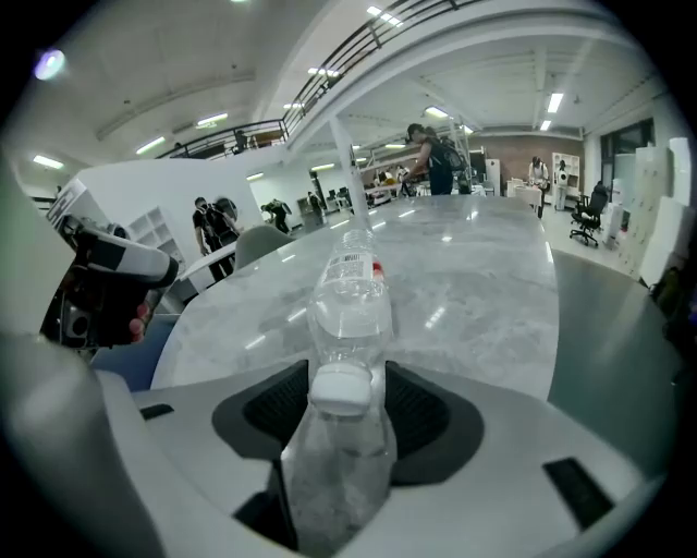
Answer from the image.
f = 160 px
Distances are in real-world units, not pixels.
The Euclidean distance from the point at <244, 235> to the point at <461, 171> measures 200.6 cm.
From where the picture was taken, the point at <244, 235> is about 86.0 cm away.
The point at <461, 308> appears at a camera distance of 14.0 cm.
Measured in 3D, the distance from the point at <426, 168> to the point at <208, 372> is 206.5 cm.
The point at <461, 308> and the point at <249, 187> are 381.2 cm apart.
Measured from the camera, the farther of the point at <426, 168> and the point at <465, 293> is the point at <426, 168>.
